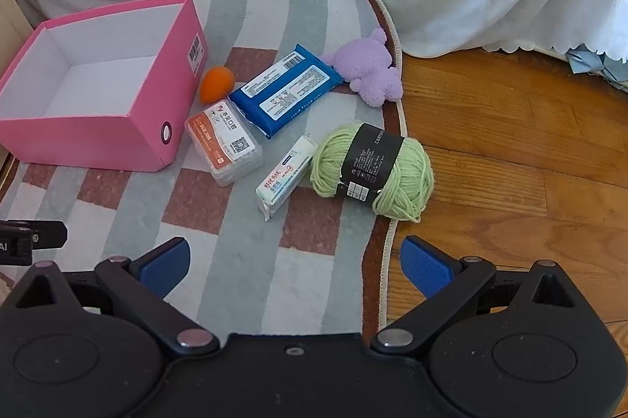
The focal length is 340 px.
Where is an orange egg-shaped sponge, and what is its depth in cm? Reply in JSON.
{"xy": [219, 81], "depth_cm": 40.2}
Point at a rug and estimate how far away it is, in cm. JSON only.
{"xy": [303, 272], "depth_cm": 32.0}
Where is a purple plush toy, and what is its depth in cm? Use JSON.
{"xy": [364, 62], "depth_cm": 39.5}
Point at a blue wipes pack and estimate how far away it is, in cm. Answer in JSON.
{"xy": [288, 87], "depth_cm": 40.4}
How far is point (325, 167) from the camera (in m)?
0.311
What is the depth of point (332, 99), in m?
0.415
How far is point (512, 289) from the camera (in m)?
0.078
